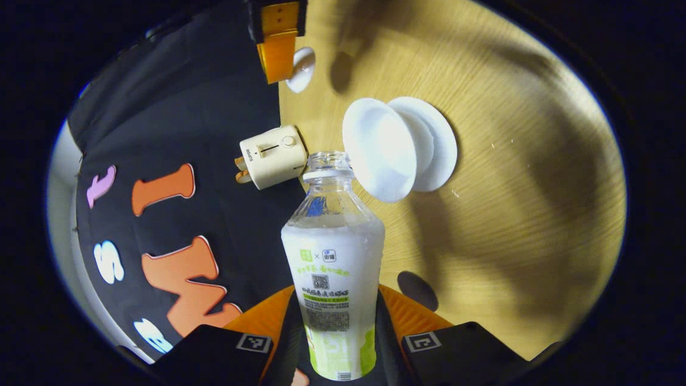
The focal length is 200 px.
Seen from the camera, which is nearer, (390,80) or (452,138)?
(452,138)

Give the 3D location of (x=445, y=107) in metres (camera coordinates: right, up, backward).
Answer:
(0.093, 0.089, -0.142)

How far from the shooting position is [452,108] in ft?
0.45

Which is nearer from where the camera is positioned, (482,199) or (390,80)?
(482,199)

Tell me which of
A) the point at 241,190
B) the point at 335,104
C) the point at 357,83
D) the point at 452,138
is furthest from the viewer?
the point at 241,190

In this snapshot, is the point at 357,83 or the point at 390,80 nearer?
the point at 390,80

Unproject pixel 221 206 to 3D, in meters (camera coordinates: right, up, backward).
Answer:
(-0.417, -0.048, -0.569)

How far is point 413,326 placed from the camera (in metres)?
0.07

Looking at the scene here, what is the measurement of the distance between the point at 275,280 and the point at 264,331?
0.54 meters

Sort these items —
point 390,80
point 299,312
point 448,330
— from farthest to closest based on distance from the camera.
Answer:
point 390,80
point 299,312
point 448,330

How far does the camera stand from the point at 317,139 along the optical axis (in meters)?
0.44

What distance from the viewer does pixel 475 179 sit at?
147 mm

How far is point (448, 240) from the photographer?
20.3 centimetres

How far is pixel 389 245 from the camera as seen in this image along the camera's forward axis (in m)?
0.34

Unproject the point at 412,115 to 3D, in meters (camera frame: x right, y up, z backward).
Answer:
(0.061, 0.079, -0.152)

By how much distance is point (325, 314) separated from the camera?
0.09 m

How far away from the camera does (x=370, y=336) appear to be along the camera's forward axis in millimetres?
96

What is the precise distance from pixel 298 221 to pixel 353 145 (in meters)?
0.12

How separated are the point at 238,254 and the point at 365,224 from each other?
581mm

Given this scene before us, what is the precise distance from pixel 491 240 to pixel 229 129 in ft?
3.07

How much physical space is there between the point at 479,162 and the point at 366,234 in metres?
0.13

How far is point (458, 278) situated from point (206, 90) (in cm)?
109.2

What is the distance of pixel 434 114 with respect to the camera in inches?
5.74
